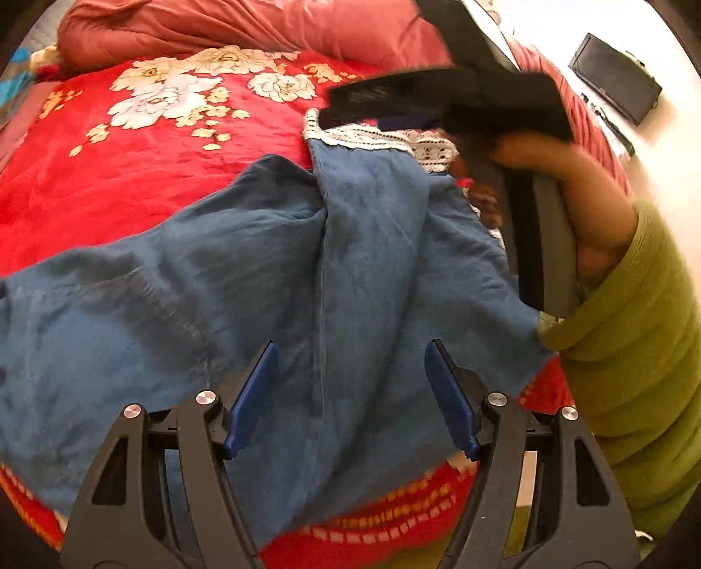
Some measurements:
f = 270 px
The surface at <134, 358> is how far from the camera? Answer: 9.5 cm
Who's closer to the camera, the surface at <213, 419> or the surface at <339, 454>? Answer: the surface at <213, 419>
What's the distance from my viewpoint to the surface at <230, 291>? Answer: 13.4 cm
Work out whether the surface at <422, 490> or the surface at <237, 448> is the more distant one. Answer: the surface at <422, 490>
Please determine how far apart the surface at <230, 291> and the surface at <422, 490> are. Answer: 15.6 cm
I need to know if the surface at <160, 153> is closer than 13 cm to the camera. Answer: no
